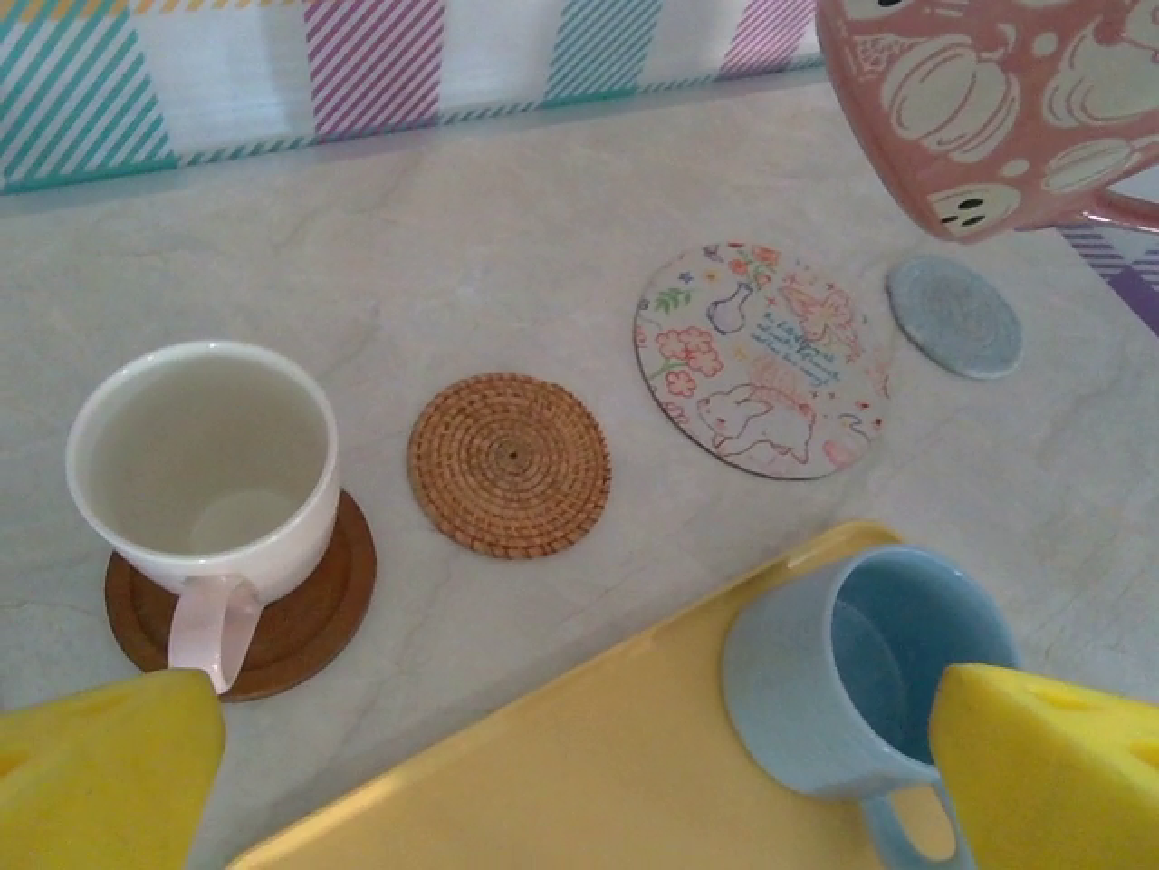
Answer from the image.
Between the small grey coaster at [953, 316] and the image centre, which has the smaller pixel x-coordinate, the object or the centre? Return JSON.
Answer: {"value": "the centre"}
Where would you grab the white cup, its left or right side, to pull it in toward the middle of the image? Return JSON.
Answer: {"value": "right"}
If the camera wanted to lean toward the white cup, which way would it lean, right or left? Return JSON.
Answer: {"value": "left"}
